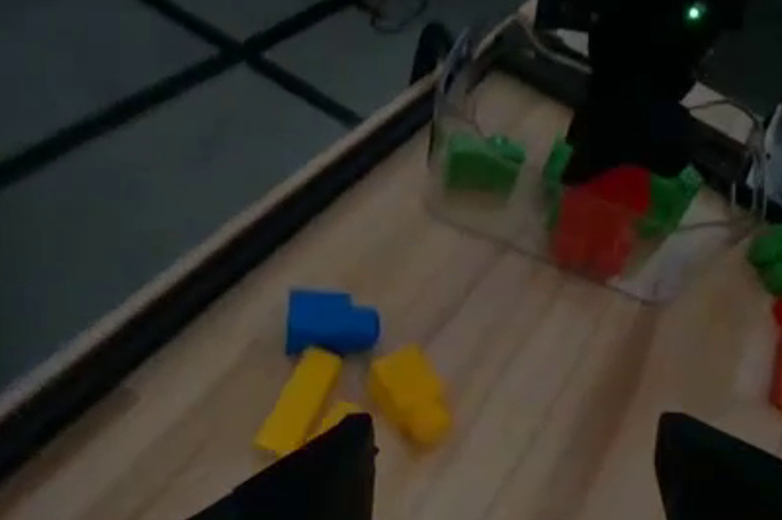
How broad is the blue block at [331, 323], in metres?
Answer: 0.038 metres.
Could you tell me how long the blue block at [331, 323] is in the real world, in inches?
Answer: 2.2 inches.
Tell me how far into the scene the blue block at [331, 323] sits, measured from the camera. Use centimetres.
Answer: 39.7 centimetres.
